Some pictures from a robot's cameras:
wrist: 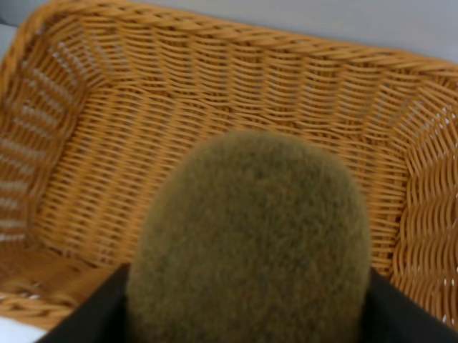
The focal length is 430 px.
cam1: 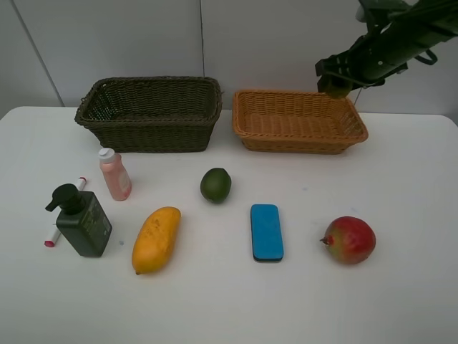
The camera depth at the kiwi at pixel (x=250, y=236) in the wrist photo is 8.4 cm.
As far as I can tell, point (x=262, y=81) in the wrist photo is 29.0 cm from the camera.
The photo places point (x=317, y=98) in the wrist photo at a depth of 29.1 cm.
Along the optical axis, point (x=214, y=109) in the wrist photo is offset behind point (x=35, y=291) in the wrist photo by 8.0 cm.
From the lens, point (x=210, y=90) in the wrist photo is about 30.8 cm away.
